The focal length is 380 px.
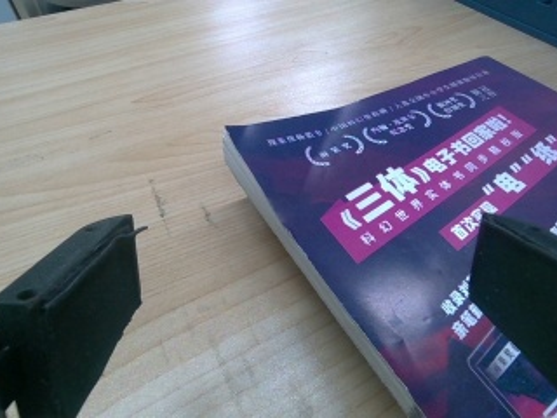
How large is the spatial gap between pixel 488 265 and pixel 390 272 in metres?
0.045

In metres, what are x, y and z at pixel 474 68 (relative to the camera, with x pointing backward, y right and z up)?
(-0.229, 0.117, 0.084)

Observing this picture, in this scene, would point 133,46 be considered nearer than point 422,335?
No

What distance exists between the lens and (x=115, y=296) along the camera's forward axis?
77 millimetres

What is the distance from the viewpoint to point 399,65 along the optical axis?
0.294m

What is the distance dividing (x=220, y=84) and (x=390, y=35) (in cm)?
15.8

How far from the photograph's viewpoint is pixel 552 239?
0.079 metres

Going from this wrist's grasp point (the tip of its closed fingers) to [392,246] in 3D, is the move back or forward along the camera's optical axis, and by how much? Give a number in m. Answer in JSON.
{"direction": "forward", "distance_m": 0.028}

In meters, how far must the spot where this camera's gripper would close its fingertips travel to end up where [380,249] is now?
0.043

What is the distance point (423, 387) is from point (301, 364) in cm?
5.0

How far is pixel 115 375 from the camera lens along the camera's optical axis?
0.141 meters

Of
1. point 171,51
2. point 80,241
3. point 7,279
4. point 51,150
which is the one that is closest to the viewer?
point 80,241

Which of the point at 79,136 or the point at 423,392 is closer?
the point at 423,392

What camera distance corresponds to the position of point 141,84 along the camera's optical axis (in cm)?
27.0

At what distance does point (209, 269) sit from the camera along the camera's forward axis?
17.2 centimetres

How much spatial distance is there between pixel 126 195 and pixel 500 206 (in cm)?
17.8

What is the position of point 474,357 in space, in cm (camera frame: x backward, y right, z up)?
(-11.7, 5.9, -4.5)

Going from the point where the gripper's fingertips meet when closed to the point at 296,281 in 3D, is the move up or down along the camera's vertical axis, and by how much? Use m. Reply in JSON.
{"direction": "down", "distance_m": 0.025}

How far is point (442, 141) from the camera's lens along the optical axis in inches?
7.24

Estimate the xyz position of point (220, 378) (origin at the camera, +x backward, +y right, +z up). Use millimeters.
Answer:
(-141, -22, -64)

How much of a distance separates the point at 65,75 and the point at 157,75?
7.0cm

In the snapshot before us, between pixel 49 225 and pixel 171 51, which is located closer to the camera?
pixel 49 225

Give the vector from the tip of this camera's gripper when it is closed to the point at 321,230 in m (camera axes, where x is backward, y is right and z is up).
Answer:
(-0.031, 0.011, -0.001)

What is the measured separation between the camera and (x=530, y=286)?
7.9 cm

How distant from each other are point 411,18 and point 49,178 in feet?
1.074

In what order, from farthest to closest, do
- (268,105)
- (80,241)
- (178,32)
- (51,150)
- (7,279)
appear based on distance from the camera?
(178,32)
(268,105)
(51,150)
(7,279)
(80,241)

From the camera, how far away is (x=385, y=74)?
0.936 feet
